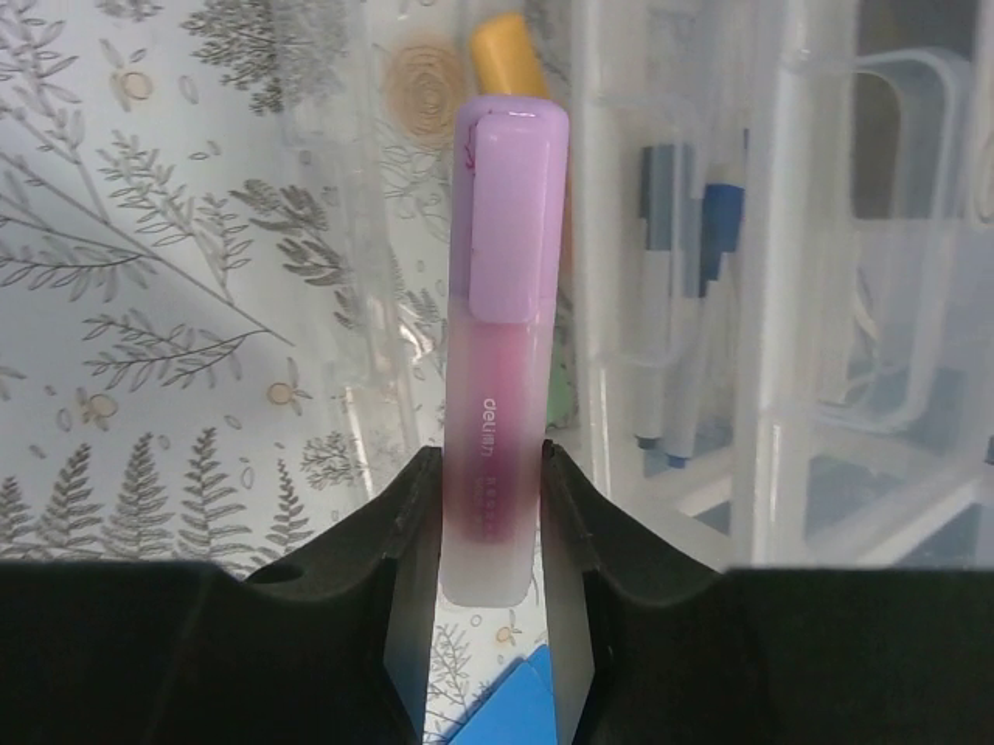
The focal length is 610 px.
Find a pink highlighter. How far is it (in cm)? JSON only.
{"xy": [508, 179], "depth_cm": 12.0}
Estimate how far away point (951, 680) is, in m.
0.030
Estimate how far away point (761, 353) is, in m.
0.155
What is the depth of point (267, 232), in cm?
21.2
